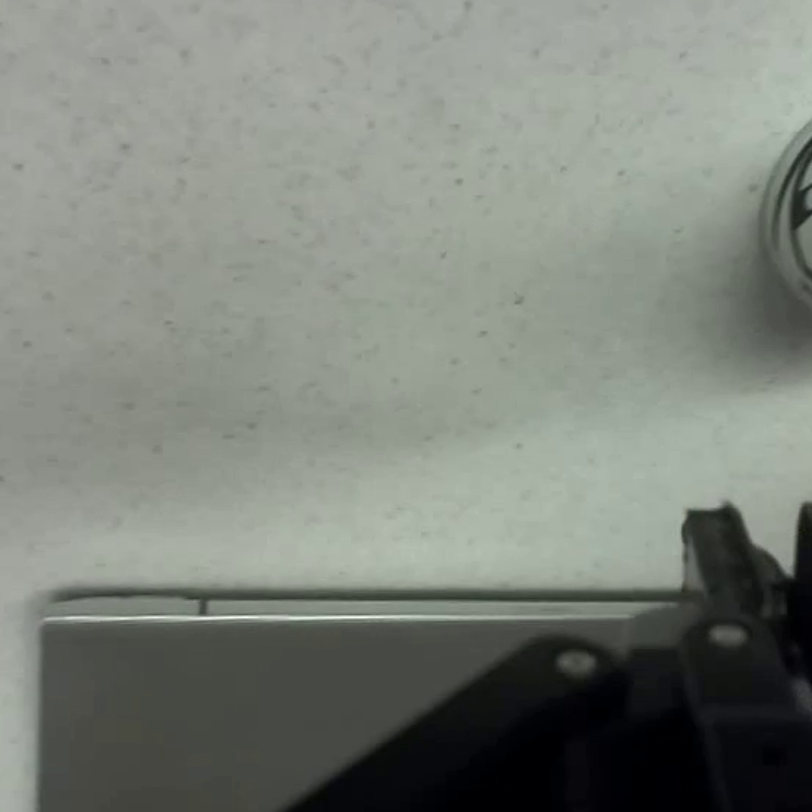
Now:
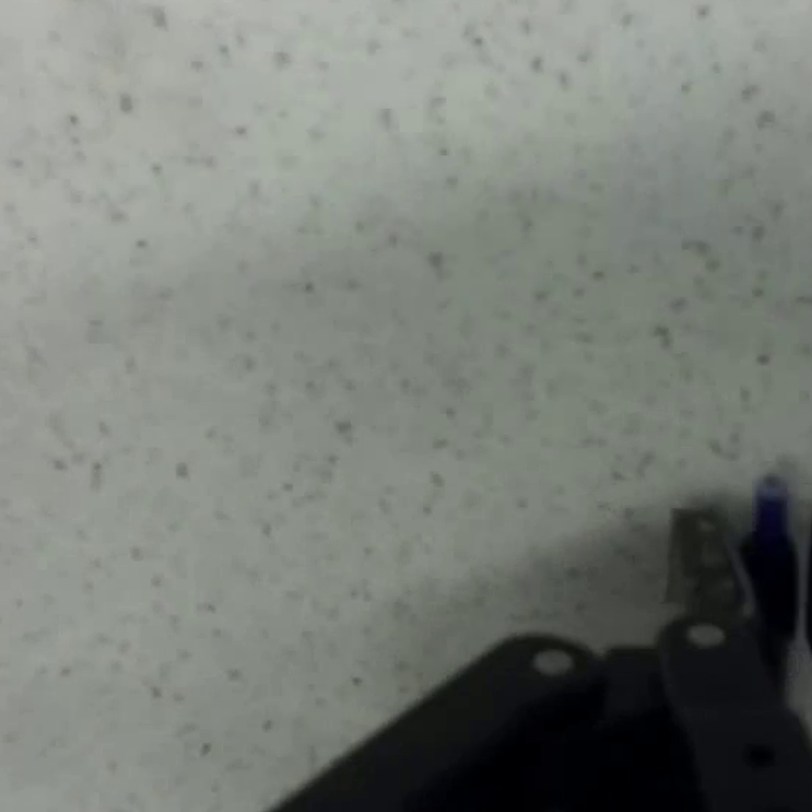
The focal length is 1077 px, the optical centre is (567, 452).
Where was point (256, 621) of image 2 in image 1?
[66, 263]
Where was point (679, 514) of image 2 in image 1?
moved
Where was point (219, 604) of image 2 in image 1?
[42, 250]
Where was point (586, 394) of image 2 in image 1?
[273, 133]
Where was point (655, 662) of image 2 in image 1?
on the gripper
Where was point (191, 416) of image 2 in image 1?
[28, 130]
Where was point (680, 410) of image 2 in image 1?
[327, 146]
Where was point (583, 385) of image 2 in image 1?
[271, 128]
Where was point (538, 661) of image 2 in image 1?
on the gripper
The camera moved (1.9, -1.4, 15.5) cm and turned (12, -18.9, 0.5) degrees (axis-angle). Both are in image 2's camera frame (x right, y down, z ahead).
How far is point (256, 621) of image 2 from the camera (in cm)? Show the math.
Same point in image 1: (66, 263)
Lens distortion: small
With the camera's turn undone = (66, 263) rotated by (-12, 18.9, -0.5) degrees = (457, 501)
Parallax in x = 457 - 256 = 201 px
Pixels from centre = 457 - 567 = -110 px
Depth = (focal length · move right - pixels from centre · move ahead) / parallax = (1077 · 1.9 - (-110) · 15.5) / 201 = (2046.3 - (-1705)) / 201 = 3751.3 / 201 = 18.7 cm
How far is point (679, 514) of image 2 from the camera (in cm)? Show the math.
Same point in image 1: it moved, so can't triangulate
Estimated depth ≈ 16.7 cm
